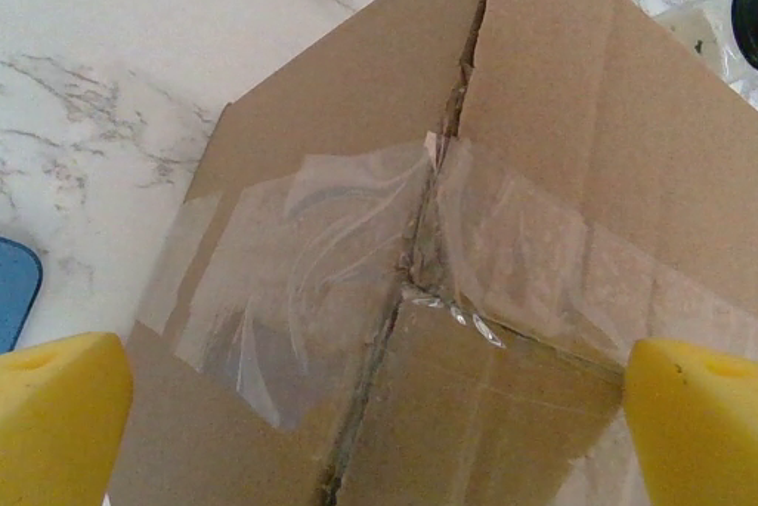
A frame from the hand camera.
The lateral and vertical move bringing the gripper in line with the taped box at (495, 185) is 1 inch right and 1 inch up.
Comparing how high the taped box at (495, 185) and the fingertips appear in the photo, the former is higher.
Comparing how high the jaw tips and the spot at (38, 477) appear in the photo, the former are higher.
